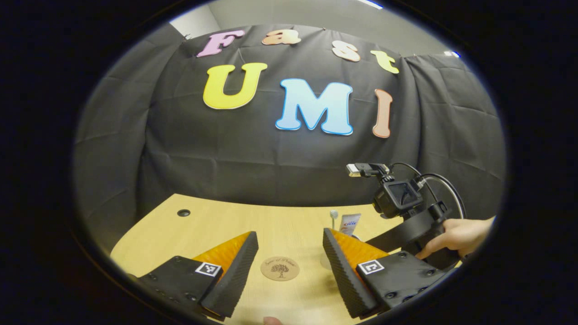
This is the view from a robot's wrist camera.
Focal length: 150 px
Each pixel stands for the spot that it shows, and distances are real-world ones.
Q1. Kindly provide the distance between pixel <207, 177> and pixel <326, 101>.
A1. 83.4 cm

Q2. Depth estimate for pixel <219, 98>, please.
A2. 68.4 cm

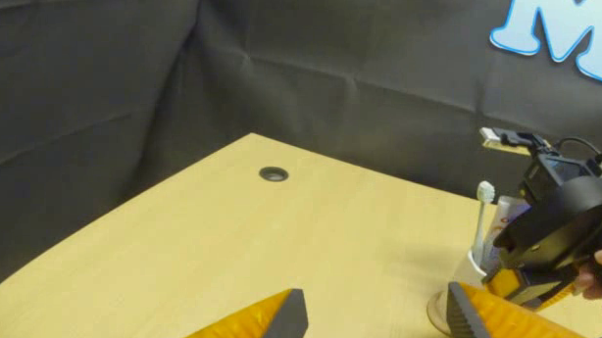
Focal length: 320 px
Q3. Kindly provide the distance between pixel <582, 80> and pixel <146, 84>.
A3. 130.4 cm

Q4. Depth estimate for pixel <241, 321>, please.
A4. 11.6 cm

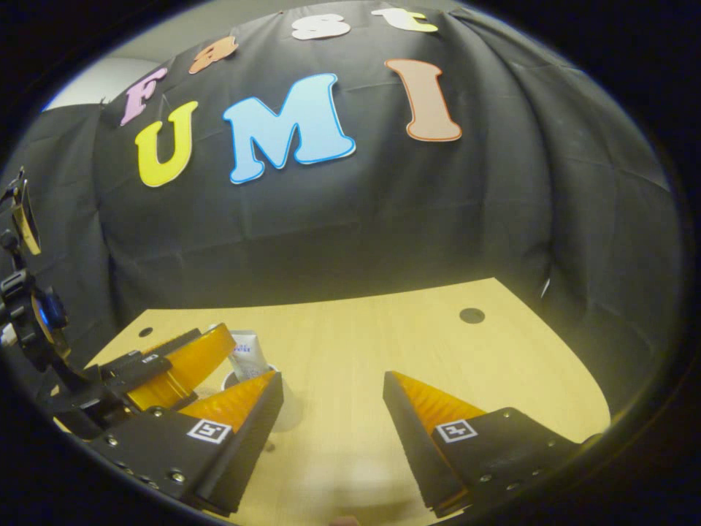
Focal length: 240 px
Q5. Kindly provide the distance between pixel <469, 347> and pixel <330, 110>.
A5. 63.1 cm

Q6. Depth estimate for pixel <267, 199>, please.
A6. 54.6 cm

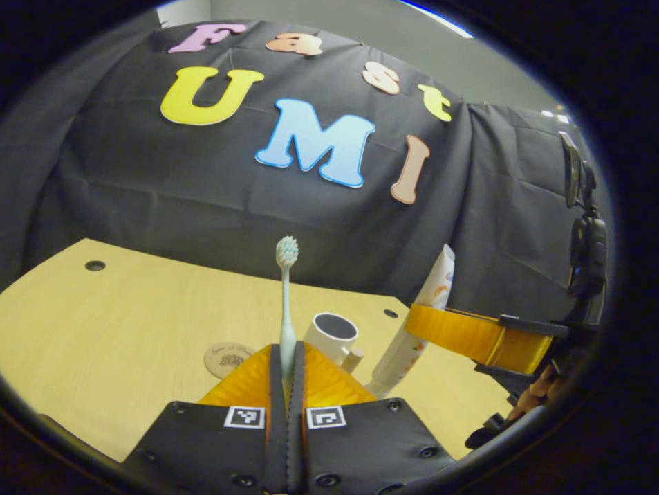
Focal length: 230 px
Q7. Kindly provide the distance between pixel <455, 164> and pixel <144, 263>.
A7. 151.7 cm

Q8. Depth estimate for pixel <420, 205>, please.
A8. 100.1 cm

